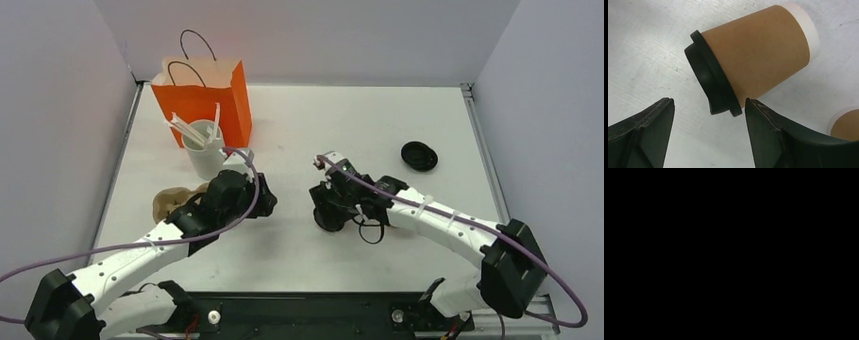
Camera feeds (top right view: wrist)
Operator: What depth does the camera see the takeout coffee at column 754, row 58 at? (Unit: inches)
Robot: 5.9 inches
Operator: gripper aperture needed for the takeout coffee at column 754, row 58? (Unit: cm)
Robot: 6.7 centimeters
